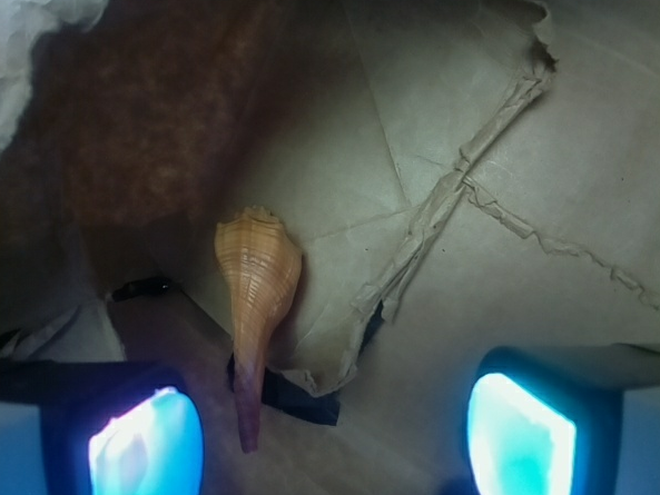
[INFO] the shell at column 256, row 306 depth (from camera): 110 mm
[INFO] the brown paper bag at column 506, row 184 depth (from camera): 118 mm
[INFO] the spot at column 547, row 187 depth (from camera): 115 mm
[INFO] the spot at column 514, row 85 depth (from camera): 114 mm
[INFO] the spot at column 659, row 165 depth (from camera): 106 mm
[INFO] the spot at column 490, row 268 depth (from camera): 121 mm
